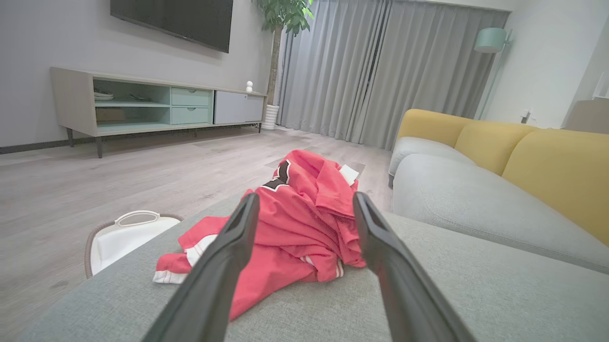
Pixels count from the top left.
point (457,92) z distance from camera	3125 millimetres
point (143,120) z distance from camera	1784 millimetres
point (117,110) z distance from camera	1623 millimetres
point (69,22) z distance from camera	1281 millimetres
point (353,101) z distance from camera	3608 millimetres
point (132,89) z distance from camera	1701 millimetres
